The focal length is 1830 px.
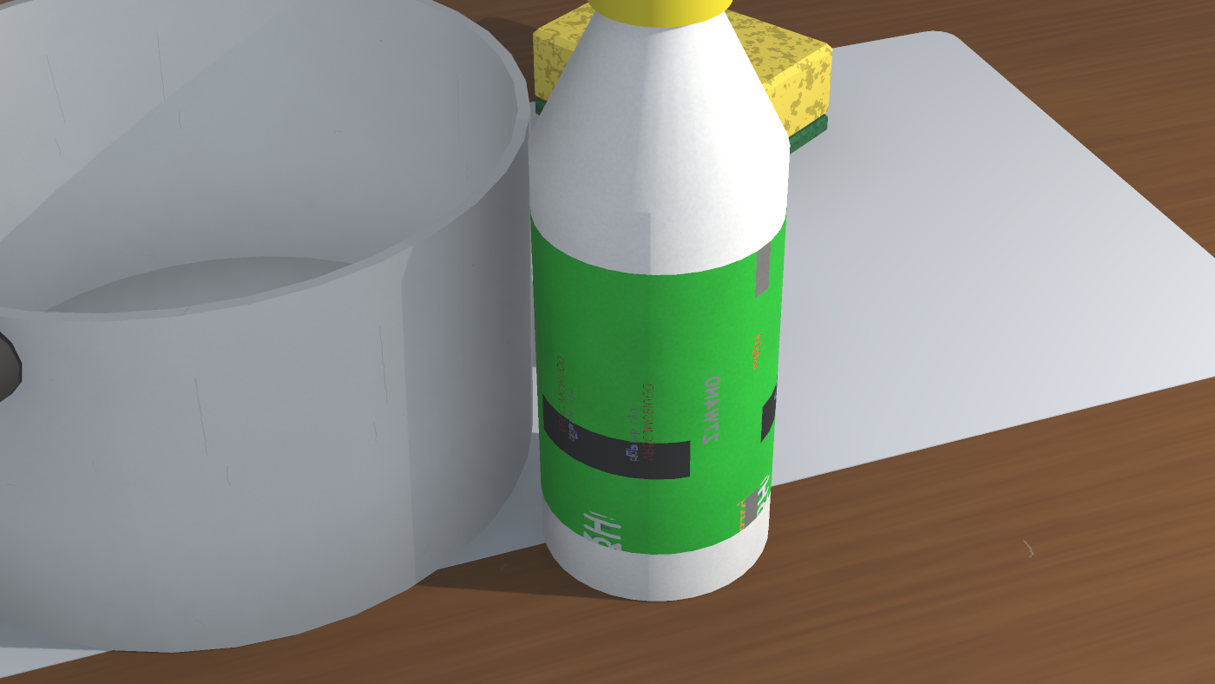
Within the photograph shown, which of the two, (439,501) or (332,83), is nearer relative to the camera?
(439,501)

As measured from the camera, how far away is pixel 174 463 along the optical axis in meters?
0.389

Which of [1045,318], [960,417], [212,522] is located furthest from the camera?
[1045,318]

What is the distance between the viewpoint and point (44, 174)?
0.511 metres

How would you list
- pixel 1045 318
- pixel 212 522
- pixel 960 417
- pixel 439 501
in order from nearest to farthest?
pixel 212 522 → pixel 439 501 → pixel 960 417 → pixel 1045 318

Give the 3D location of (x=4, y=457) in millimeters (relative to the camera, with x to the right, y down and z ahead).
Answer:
(-129, 25, 392)

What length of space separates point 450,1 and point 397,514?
1.084 feet

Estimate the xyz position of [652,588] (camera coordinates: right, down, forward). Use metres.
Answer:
(0.011, 0.058, 0.432)

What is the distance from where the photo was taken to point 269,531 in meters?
0.406

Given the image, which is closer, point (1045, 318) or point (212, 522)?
point (212, 522)

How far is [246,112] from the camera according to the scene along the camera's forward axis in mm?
524

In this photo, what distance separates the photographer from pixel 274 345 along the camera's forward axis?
1.239 ft

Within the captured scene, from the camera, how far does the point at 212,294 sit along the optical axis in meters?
0.535

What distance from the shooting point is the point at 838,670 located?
1.366ft

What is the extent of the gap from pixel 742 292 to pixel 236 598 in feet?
0.441

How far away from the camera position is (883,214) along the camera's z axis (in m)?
0.575

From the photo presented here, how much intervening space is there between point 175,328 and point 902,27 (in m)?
0.389

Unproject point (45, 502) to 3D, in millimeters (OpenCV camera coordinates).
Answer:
(-122, 35, 397)

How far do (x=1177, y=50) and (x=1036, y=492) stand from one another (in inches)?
10.44

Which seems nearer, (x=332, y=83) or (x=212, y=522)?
(x=212, y=522)

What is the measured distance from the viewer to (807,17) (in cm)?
69.1

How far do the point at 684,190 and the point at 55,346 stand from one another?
5.16 inches

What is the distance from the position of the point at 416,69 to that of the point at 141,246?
0.106m
